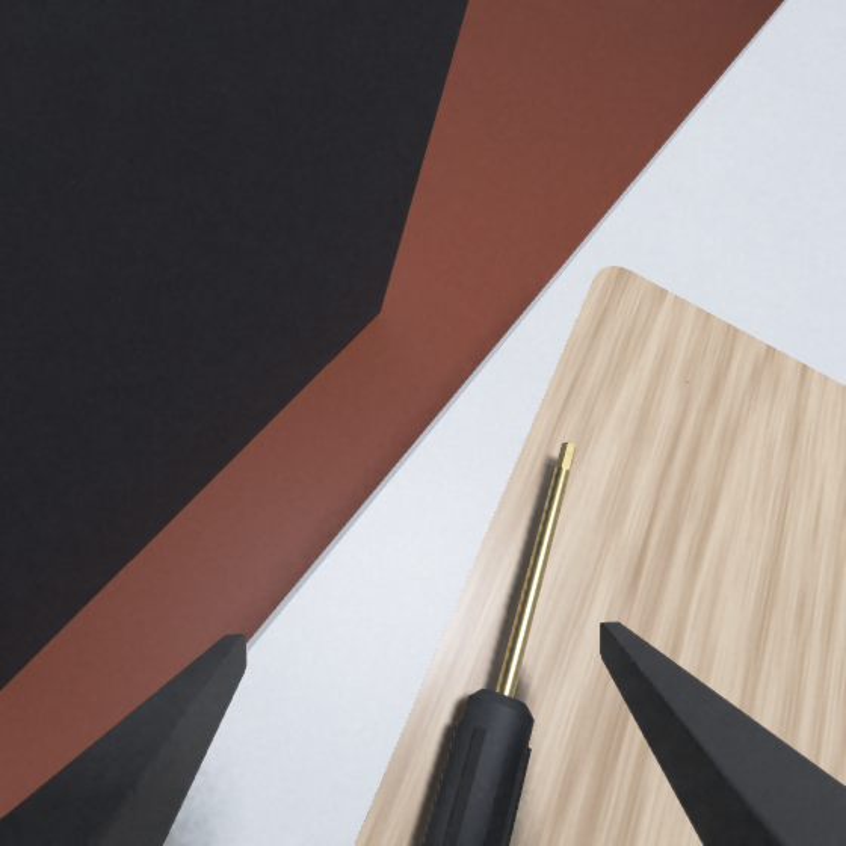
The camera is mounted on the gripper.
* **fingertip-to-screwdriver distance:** 3.4 centimetres
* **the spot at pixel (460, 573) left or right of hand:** right
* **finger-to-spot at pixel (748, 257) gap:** 23.7 centimetres
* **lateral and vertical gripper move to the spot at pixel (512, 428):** right: 3.3 centimetres, then up: 4.2 centimetres
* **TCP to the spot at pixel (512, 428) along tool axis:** 7.6 centimetres
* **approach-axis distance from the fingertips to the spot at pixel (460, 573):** 4.6 centimetres
